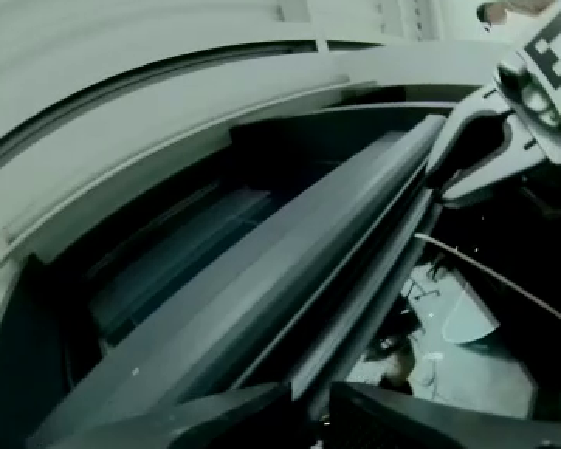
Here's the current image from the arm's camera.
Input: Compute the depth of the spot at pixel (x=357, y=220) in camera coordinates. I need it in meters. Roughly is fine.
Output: That's 0.18 meters.
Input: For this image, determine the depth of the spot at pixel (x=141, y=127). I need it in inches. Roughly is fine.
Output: 25 inches from the camera.
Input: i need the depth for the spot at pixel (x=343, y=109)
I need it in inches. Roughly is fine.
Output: That's 21 inches.
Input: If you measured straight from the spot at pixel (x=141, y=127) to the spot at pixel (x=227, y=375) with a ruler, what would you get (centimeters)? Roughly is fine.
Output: About 74 centimeters apart.
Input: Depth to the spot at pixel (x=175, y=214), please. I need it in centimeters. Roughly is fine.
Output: Approximately 76 centimeters.
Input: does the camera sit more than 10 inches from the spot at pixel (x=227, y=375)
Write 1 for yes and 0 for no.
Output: 0
